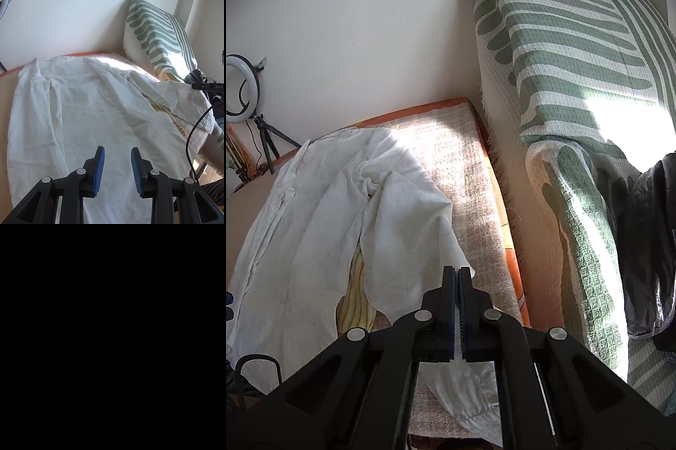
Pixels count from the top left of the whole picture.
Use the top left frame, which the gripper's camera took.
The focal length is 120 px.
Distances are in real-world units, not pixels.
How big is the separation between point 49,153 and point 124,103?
0.17 m

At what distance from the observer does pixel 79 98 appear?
245mm

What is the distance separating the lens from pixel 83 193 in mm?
58

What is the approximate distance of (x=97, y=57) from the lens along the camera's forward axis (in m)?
0.49

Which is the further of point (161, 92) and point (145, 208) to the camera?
point (161, 92)

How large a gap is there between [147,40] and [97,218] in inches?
25.91

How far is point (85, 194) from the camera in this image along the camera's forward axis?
5.8cm

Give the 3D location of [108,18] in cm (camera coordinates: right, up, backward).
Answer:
(-2.3, 51.4, -48.8)

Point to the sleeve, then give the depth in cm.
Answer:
(177,96), 29.7 cm

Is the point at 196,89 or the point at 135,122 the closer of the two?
the point at 135,122

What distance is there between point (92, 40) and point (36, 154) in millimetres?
606

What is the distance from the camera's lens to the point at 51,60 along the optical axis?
0.38m

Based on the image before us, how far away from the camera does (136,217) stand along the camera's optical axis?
0.11 m

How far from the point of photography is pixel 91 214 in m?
0.10

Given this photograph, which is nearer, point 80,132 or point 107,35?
point 80,132

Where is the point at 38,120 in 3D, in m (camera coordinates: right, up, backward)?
(-0.132, -0.013, -0.181)

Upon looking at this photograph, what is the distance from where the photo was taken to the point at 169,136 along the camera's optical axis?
21.7 centimetres

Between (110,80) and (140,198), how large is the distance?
26.7cm
